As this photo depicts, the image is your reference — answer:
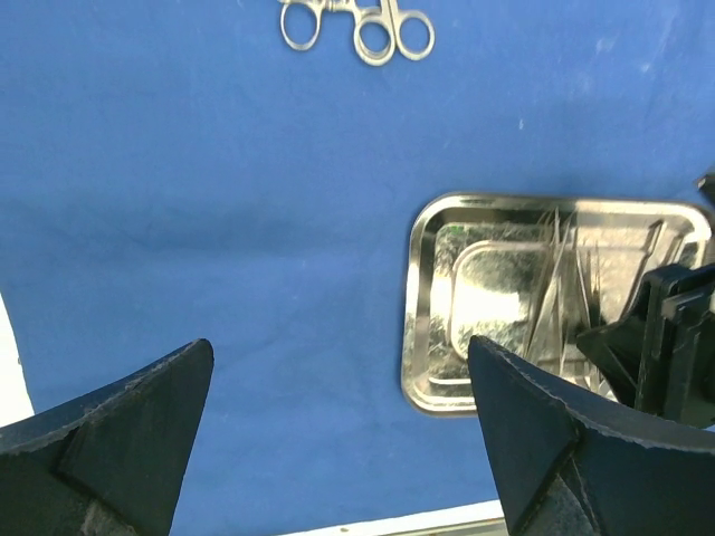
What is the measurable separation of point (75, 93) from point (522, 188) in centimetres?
28.9

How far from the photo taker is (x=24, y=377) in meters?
0.284

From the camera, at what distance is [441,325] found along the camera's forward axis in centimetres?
31.8

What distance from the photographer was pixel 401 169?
0.290 metres

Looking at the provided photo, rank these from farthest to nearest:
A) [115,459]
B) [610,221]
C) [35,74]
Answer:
[610,221] > [35,74] > [115,459]

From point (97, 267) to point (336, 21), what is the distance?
0.710 feet

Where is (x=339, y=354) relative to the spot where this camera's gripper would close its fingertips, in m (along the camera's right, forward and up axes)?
(-0.010, 0.162, -0.035)

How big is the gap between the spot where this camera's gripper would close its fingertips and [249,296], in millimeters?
161

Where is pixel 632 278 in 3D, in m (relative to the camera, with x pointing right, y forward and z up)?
(0.208, 0.334, -0.005)

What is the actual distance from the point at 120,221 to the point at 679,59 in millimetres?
397

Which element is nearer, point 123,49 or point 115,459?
point 115,459

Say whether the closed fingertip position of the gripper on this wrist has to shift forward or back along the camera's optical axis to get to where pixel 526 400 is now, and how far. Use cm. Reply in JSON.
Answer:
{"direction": "back", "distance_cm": 5.0}

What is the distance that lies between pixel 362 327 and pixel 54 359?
0.206m

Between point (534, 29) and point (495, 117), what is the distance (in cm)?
6.3

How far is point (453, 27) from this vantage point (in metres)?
0.279

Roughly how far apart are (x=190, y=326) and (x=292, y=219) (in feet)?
0.328

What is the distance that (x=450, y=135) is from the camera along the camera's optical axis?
0.291 m

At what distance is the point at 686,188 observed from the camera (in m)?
0.324

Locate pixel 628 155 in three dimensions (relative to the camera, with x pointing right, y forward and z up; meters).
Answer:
(0.191, 0.312, 0.084)

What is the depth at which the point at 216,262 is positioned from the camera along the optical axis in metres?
0.286

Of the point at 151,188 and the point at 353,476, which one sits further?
the point at 353,476

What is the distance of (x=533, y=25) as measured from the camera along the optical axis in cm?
28.6

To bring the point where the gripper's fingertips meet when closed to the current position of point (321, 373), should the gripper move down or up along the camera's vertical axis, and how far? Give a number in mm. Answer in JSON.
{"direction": "down", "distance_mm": 49}

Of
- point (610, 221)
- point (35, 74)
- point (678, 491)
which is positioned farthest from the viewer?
point (610, 221)

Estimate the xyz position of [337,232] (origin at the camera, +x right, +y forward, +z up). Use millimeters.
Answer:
(-18, 292, 26)

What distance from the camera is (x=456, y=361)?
325mm

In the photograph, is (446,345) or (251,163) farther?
(446,345)
